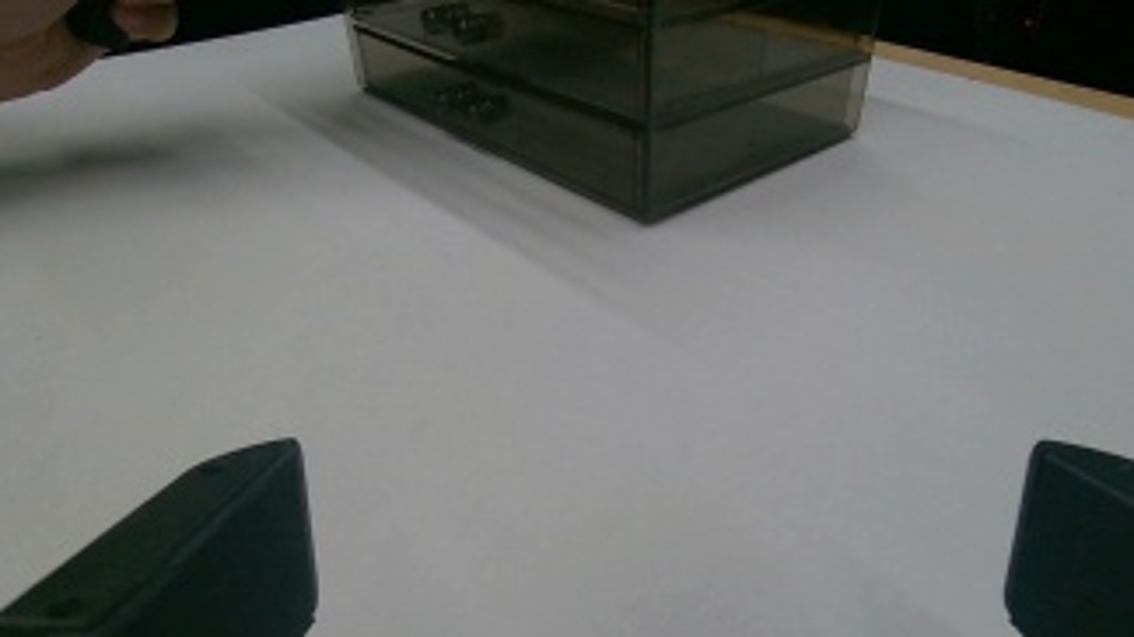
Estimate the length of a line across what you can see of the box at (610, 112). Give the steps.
Physical size ≈ 21.2 cm
Endpoints: (414, 112), (859, 112)
Size in the image = 859 - 414 = 445 px
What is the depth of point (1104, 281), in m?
0.25
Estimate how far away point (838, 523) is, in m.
0.17
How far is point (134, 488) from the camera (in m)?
0.19
